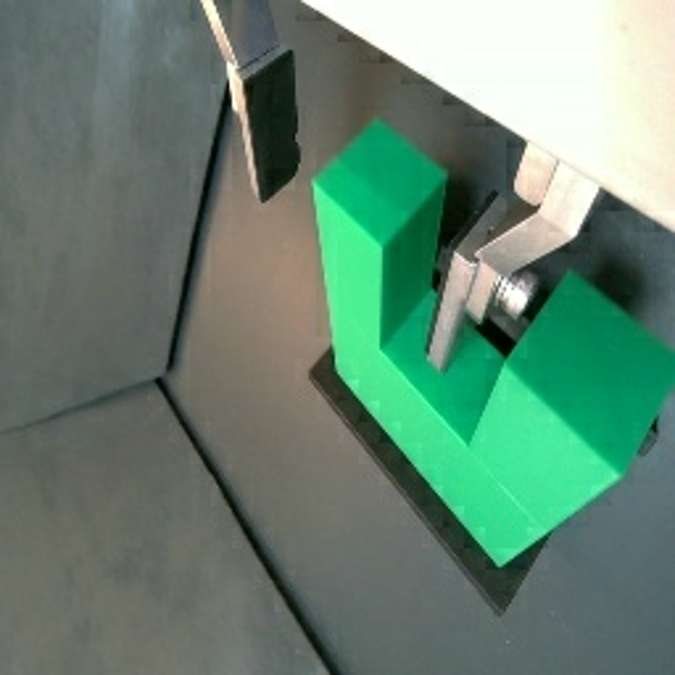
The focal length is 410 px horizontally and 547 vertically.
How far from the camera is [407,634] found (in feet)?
0.804

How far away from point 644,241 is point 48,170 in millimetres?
352

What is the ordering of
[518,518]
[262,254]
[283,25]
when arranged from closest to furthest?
1. [518,518]
2. [283,25]
3. [262,254]

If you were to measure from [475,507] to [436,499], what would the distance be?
30mm

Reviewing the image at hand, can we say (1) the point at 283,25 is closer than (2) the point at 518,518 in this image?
No

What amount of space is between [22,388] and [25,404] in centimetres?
1.4

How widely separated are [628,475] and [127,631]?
333 millimetres

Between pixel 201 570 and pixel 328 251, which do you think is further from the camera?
pixel 201 570

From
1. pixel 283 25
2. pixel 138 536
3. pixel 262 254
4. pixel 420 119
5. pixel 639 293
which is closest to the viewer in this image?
pixel 639 293

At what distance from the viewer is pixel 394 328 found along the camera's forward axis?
0.156 metres

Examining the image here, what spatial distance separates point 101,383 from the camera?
36.4 cm

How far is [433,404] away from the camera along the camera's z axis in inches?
5.75

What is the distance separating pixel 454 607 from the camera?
0.732 ft

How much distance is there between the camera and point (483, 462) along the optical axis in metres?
0.135

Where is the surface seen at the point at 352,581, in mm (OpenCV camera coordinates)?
(14, 120, 267)

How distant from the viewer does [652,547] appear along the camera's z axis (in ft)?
0.540

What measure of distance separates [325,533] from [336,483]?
0.031m

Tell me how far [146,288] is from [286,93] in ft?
0.742

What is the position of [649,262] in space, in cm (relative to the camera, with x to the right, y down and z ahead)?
(12.1, -2.1, 15.5)

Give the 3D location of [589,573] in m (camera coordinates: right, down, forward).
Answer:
(0.115, 0.078, 0.180)

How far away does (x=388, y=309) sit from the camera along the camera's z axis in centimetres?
14.3

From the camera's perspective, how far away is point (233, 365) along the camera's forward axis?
0.315 meters
